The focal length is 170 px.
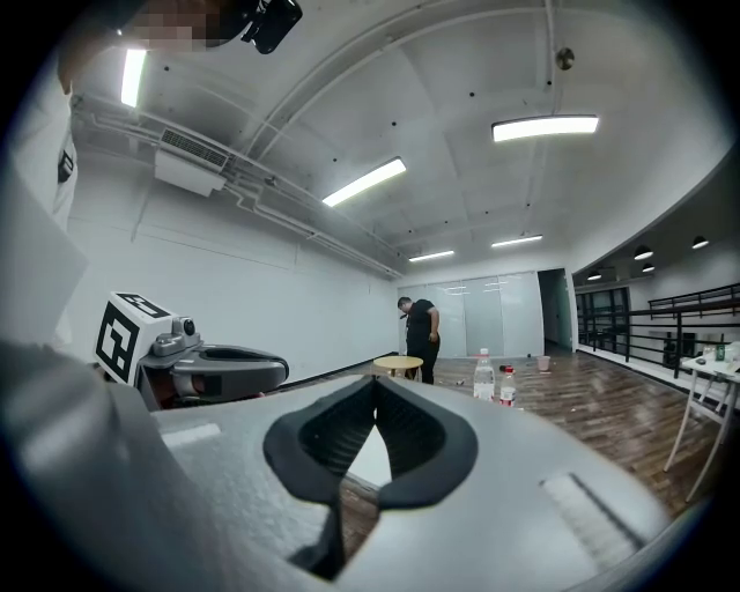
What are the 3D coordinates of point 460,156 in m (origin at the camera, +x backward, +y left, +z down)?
(-2.211, -1.383, -2.221)

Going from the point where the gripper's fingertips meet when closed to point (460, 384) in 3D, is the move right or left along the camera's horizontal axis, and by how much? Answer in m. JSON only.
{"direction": "right", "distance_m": 1.504}

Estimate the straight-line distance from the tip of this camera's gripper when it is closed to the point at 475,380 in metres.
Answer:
0.741

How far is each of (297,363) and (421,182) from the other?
4056 millimetres

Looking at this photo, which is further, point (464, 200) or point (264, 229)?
point (464, 200)

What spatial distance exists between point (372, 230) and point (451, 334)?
378.0cm

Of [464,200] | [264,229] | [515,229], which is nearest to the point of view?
[264,229]

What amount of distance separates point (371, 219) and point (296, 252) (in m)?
1.913

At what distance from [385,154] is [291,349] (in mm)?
3574

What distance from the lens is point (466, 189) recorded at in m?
2.922

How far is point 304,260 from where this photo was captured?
322.1cm

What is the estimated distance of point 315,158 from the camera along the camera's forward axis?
87.23 inches

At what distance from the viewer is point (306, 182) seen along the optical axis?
2.687 metres

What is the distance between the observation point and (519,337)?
3788mm

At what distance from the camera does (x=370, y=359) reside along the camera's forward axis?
458.5cm

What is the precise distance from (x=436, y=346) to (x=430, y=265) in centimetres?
386.3

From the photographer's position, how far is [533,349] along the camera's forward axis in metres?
3.525

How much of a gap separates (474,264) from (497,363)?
2849 millimetres

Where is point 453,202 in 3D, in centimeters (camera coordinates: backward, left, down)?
(-341.6, -174.8, -202.3)

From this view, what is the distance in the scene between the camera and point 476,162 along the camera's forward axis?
7.439 ft

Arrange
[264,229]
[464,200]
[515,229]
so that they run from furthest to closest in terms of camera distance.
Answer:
[515,229] > [464,200] > [264,229]

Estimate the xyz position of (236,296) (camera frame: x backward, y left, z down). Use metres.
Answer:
(-2.155, 2.038, 0.042)

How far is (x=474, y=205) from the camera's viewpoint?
3.428 m

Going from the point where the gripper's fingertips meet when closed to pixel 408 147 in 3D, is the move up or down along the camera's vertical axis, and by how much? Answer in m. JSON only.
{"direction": "up", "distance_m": 2.225}

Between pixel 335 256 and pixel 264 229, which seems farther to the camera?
pixel 335 256

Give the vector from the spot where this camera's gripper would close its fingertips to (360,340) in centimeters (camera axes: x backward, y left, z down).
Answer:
(-422.8, 37.7, 114.6)

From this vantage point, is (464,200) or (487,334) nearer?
(464,200)
